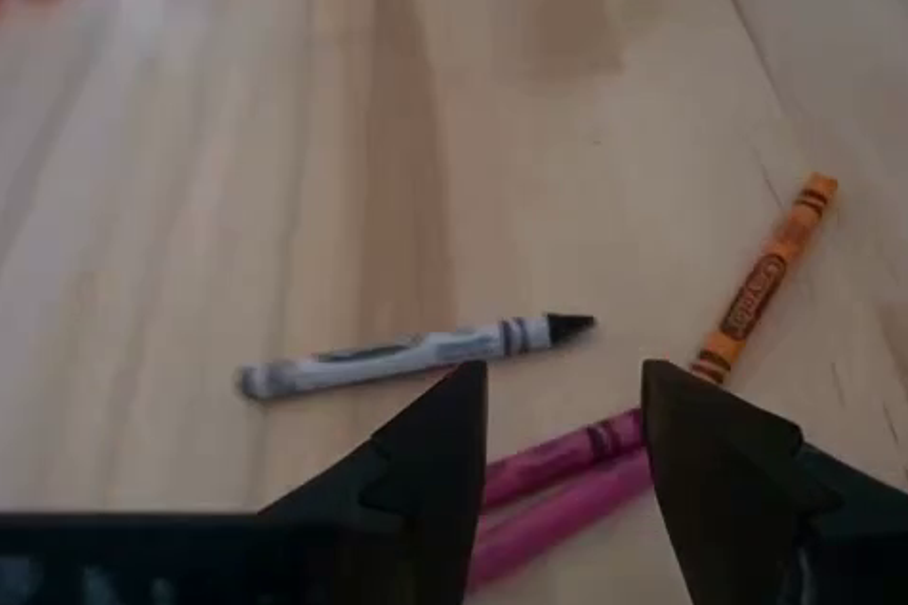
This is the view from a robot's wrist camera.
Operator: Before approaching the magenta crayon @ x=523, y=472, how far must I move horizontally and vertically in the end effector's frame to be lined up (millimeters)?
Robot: You'd move 10 mm to the left and 35 mm down.
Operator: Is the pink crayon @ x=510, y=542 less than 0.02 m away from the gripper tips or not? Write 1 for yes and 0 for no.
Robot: 0
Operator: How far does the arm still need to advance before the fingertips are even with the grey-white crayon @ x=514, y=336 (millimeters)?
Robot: It's 51 mm.
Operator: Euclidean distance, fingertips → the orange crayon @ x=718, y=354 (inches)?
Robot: Estimated at 2.3 in.
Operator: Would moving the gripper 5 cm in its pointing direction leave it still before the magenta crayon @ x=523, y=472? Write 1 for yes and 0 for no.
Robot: 0
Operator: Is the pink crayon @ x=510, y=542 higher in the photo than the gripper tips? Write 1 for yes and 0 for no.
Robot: 0.
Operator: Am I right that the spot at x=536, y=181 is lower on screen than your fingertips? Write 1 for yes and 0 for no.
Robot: 0.
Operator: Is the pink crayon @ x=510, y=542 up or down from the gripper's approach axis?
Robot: To aim directly at the pink crayon @ x=510, y=542, the end effector must shift, in its own frame, down.
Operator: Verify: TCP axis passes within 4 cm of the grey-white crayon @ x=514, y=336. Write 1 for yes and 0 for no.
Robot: 1
